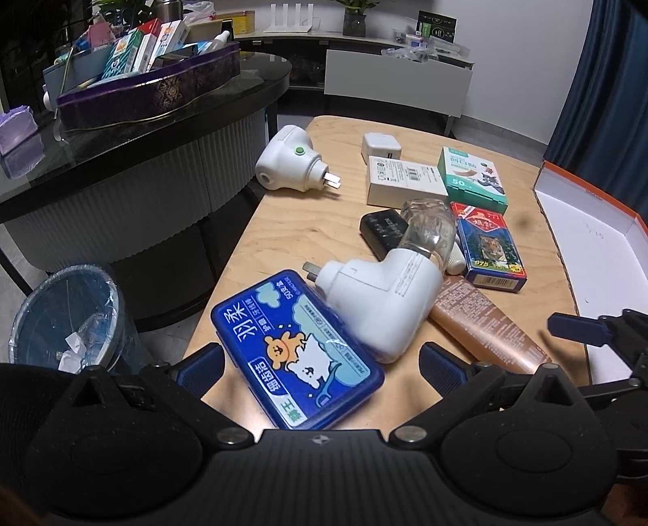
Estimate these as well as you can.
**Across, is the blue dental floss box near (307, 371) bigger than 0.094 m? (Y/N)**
N

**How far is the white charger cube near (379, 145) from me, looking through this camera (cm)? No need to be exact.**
About 32 cm.

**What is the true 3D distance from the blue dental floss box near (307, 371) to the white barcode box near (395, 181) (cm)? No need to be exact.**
Roughly 20 cm.

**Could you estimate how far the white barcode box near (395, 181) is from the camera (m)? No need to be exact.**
Roughly 0.27 m.

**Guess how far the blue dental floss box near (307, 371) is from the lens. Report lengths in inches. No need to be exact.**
I'd say 6 in.

